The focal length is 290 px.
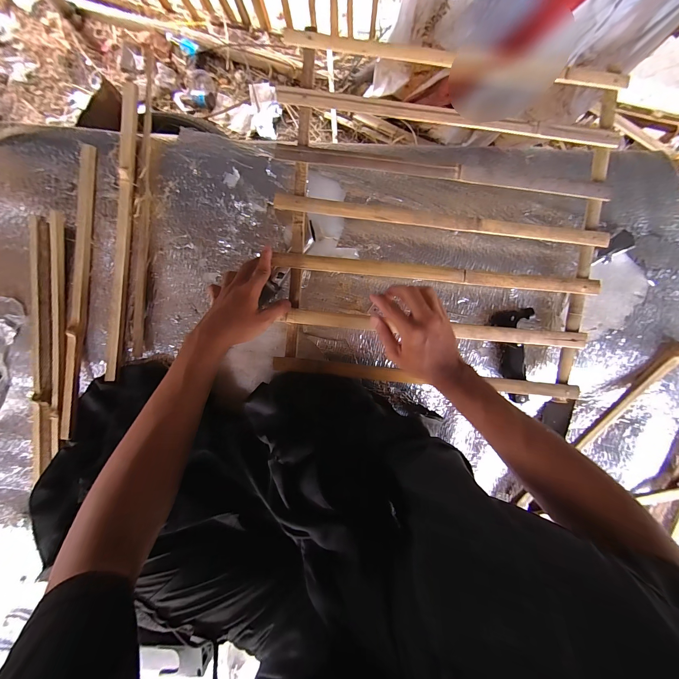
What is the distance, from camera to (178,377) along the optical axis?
34.7 centimetres

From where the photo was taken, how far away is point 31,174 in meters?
0.51

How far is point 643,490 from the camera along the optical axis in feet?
1.70

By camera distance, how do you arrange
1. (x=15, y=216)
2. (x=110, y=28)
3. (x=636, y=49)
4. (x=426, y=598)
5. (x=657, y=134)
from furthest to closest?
(x=110, y=28), (x=657, y=134), (x=636, y=49), (x=15, y=216), (x=426, y=598)

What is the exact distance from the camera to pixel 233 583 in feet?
1.38

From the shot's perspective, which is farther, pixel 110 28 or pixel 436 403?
pixel 110 28

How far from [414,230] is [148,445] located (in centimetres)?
47.7

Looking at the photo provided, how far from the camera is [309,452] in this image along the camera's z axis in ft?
1.30

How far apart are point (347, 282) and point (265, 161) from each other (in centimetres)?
25.5

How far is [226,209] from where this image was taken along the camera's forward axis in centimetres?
49.8

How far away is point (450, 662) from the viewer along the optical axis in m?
0.28

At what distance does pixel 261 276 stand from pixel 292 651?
501mm

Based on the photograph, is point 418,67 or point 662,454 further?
point 418,67

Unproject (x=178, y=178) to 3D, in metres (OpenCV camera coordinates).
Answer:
(-0.282, -0.282, 0.506)

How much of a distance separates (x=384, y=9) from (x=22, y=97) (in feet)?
5.16

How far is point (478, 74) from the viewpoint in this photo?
0.79 m

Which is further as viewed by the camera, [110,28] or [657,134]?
[110,28]

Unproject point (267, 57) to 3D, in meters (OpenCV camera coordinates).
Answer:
(-0.272, -1.073, 1.095)

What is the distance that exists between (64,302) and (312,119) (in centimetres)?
106.9

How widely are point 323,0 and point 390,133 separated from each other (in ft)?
1.61

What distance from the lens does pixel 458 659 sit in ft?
0.91

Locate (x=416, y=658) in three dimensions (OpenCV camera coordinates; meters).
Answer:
(0.078, 0.322, 0.292)

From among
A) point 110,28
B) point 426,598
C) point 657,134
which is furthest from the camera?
point 110,28
